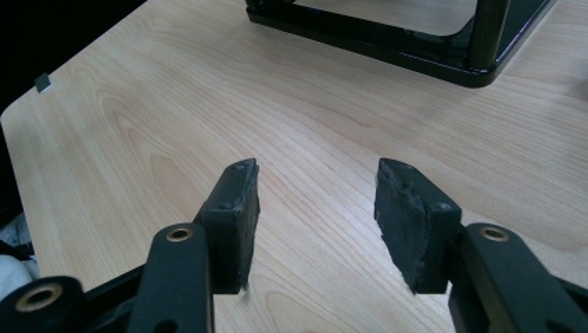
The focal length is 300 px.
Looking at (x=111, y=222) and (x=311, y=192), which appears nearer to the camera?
(x=311, y=192)

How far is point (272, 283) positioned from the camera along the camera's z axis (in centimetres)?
17.9

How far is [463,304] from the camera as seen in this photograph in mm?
67

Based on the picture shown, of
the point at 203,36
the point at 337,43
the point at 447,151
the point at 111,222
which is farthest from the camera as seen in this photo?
the point at 203,36

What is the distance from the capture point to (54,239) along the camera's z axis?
260 millimetres

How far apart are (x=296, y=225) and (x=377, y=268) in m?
0.06

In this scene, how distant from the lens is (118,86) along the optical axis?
1.201 ft

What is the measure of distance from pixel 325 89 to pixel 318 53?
50mm

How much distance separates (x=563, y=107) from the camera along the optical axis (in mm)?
181

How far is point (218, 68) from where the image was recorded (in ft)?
1.05

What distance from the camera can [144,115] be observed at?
31.5 centimetres

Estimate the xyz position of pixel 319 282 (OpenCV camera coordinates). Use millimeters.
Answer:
(15, 66, 171)

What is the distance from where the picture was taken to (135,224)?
23.9 centimetres

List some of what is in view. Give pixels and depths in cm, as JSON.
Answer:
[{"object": "rack", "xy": [431, 58], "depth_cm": 21.9}]

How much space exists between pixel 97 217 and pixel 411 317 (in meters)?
0.25

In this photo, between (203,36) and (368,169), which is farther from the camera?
(203,36)

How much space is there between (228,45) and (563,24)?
0.30m

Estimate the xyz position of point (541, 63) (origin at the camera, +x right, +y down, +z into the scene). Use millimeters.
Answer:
(168, -70, 202)
